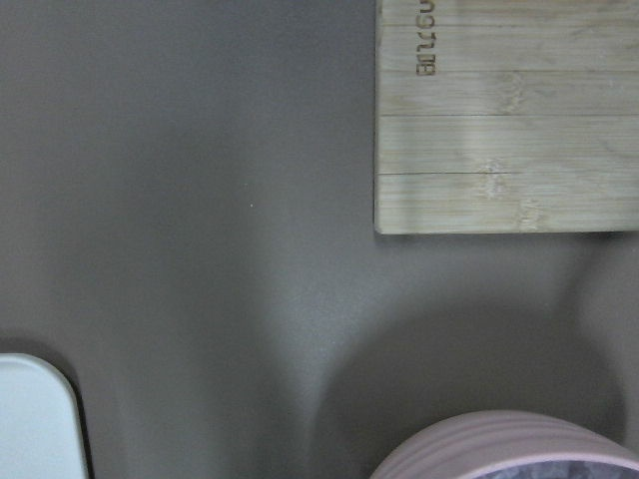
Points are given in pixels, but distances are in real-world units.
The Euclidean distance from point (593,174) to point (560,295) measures 8 cm.
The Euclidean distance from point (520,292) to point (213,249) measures 19 cm.
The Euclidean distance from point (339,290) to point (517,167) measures 12 cm.
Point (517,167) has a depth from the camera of 25 cm.
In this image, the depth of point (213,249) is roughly 27 cm.
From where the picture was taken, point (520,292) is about 28 cm away.
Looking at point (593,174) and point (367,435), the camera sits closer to point (593,174).
